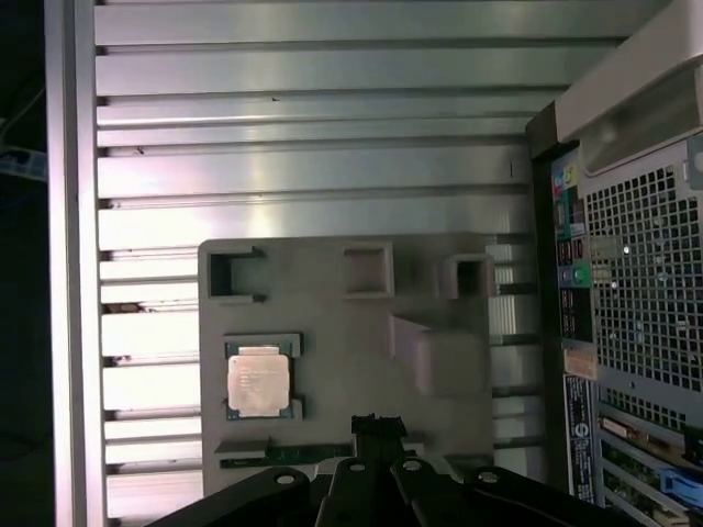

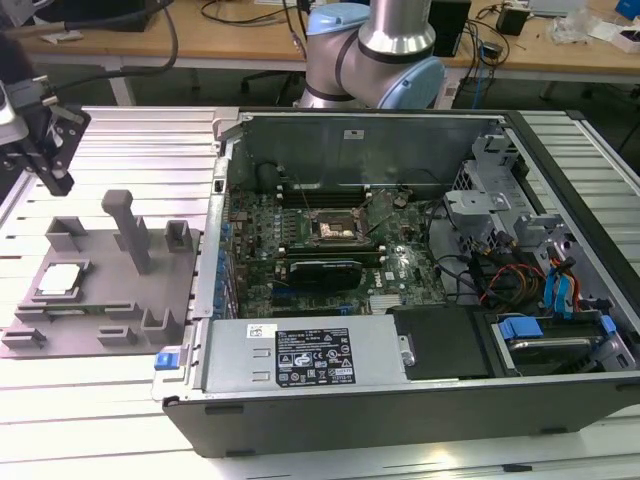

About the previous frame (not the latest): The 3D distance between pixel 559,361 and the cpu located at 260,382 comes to 9 in.
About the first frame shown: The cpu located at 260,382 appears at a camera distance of 12 in.
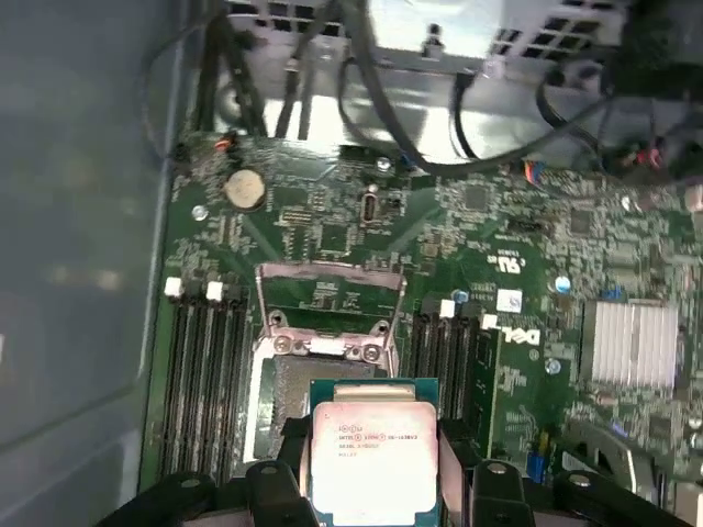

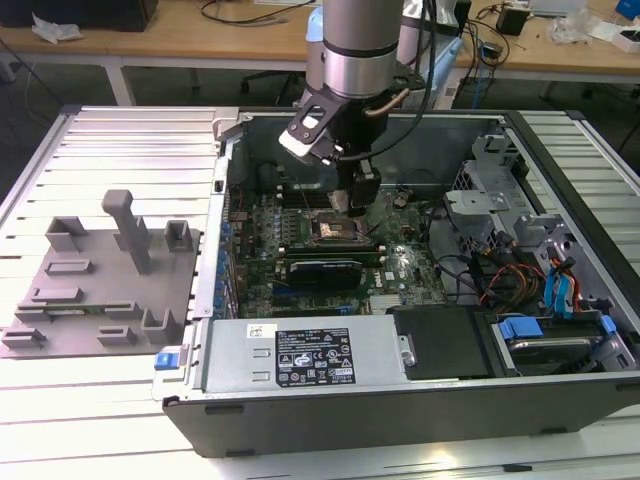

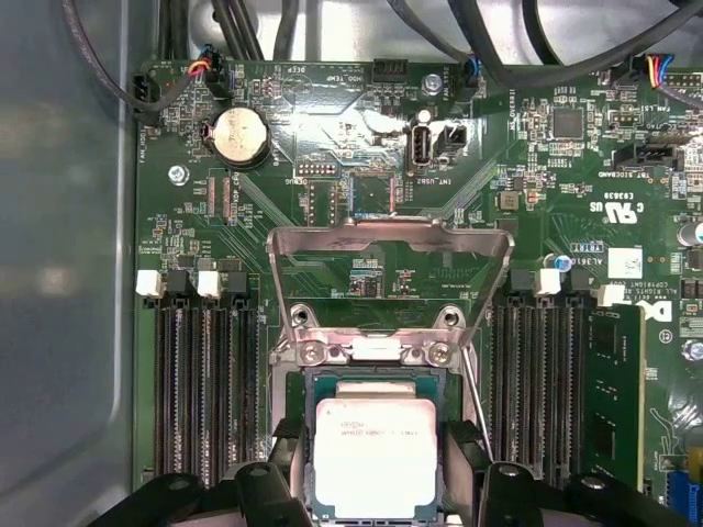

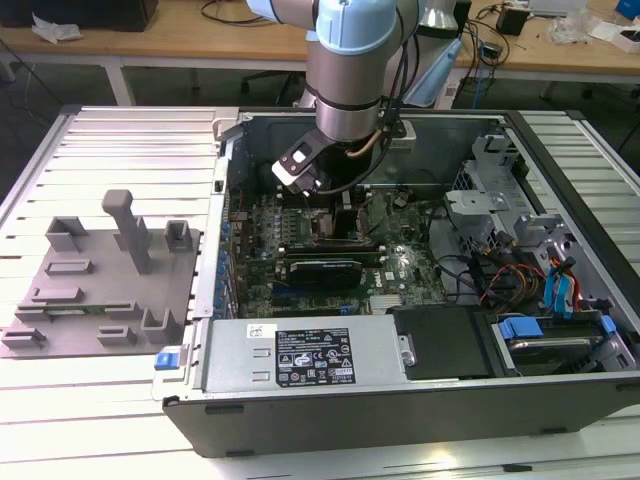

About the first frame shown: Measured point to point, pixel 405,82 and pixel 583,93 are 5 in apart.
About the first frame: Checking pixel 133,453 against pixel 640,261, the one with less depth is pixel 640,261.
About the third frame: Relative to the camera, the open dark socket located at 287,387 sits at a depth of 9 in.
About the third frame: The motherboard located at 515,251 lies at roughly 9 in from the camera.
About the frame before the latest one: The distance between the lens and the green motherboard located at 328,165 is 7 in.
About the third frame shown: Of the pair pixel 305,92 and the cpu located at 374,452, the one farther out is pixel 305,92.
